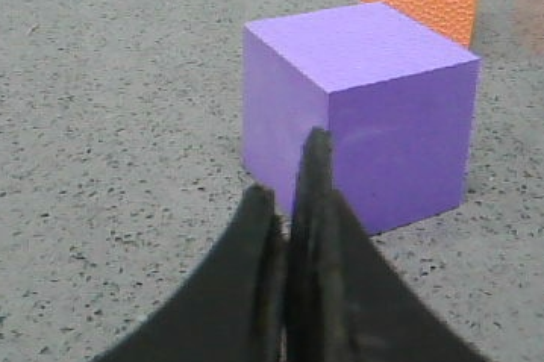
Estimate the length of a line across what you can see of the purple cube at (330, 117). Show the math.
True size ≈ 8.2 cm
Endpoints: (243, 116), (473, 120)
Size in the image = sqrt((473 - 243)^2 + (120 - 116)^2) = 230 px
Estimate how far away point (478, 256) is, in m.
0.25
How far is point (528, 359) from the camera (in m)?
0.21
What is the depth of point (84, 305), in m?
0.22
